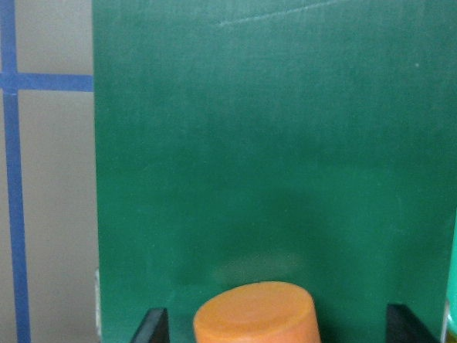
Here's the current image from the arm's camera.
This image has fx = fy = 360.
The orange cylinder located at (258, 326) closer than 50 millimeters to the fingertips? yes
